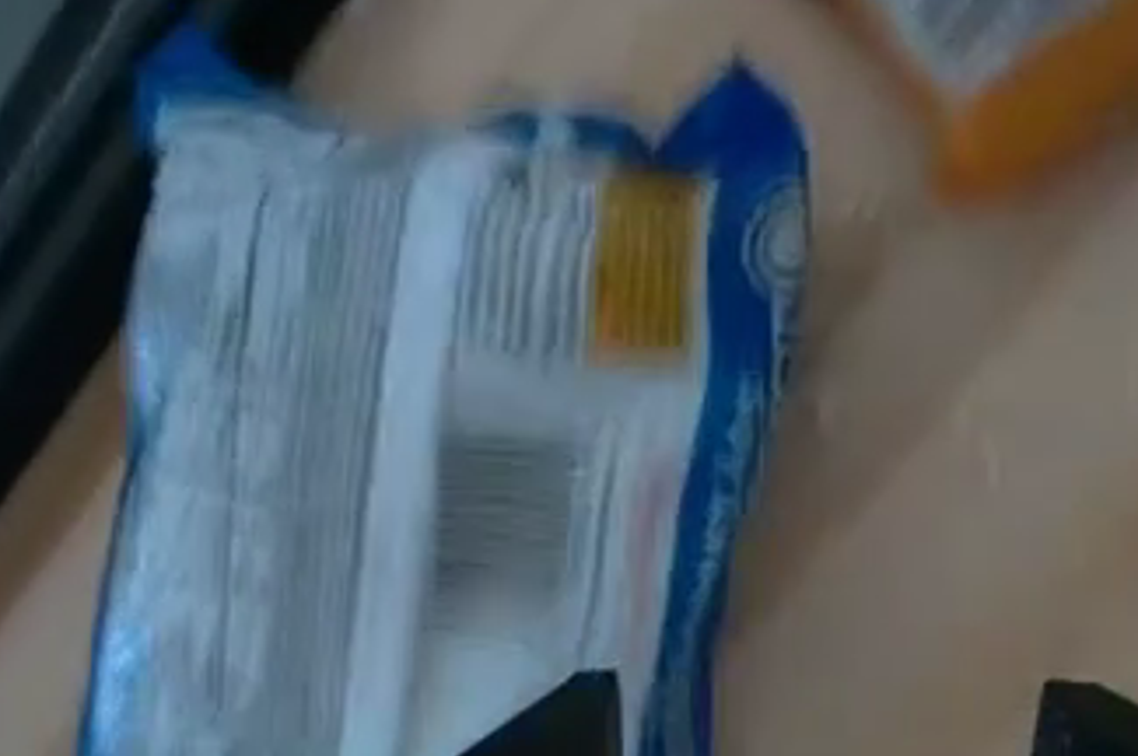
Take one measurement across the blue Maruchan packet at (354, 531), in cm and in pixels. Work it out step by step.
Actual size ≈ 8.1 cm
Opposite edges: (121, 511), (725, 565)
Size in pixels = √((725 − 121)² + (565 − 511)²) = 606 px
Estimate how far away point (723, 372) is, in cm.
13.8
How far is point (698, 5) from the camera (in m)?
0.169
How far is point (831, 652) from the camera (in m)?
0.165
